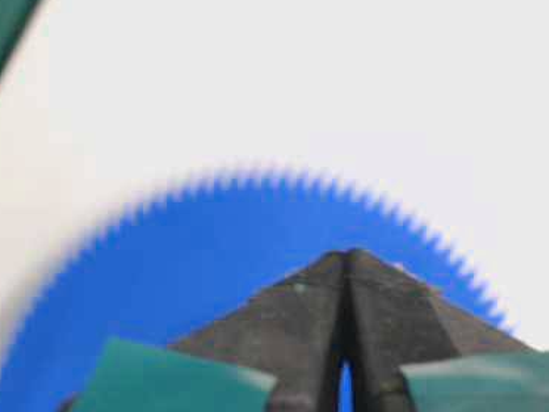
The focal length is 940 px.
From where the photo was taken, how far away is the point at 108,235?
286mm

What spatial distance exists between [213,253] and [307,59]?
2.72 inches

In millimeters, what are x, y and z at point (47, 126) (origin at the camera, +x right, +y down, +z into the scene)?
(-71, -25, 297)

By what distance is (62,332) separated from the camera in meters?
0.278

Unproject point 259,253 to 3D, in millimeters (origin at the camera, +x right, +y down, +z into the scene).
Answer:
(-5, 14, 282)

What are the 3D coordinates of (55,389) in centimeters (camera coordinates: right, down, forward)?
(-6.3, 5.3, 27.3)

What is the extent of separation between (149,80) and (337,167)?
0.066m

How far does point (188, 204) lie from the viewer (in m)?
0.287

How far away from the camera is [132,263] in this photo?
0.283 m

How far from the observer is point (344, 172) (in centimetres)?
28.8

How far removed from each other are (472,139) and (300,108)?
2.15 inches

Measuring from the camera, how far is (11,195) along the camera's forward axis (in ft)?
0.955

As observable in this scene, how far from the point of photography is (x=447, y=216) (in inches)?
11.17

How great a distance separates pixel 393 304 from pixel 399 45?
7.64 inches

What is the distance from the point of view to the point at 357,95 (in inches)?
11.63

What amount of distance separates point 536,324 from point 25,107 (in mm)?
171

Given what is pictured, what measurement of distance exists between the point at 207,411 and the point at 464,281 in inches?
8.14

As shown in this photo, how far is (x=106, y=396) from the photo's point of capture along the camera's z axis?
0.271 feet
